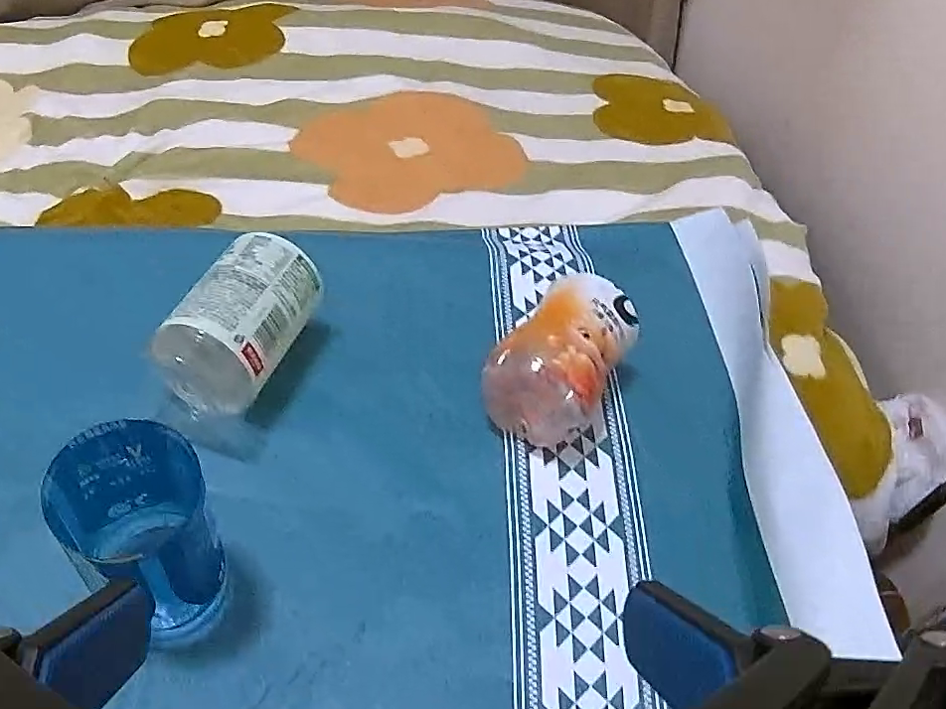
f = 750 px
Which of the two, the blue cup located at 123,506 or the white bottle located at 234,328, is further from the camera?

The white bottle.

I'd like the real length of the white bottle located at 234,328, please. (Unit: cm) Don't use digits.

Ten centimetres.

What does the white bottle located at 234,328 measure across, in cm? Don't use digits.

Six centimetres.

